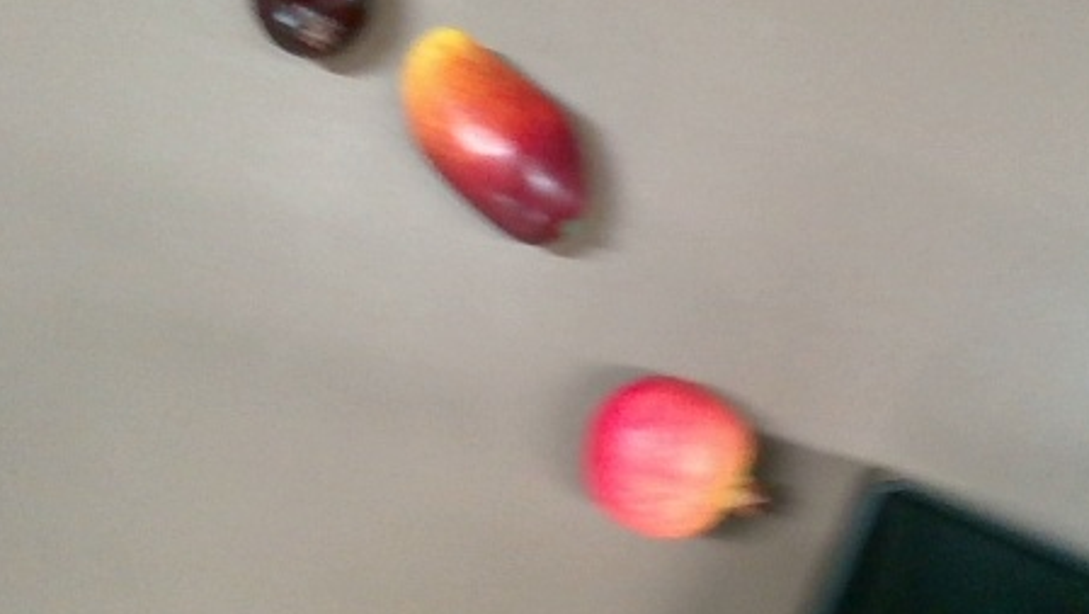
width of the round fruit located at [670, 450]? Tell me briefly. roughly 0.081 metres
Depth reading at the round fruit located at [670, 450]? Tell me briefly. Depth: 0.424 metres.
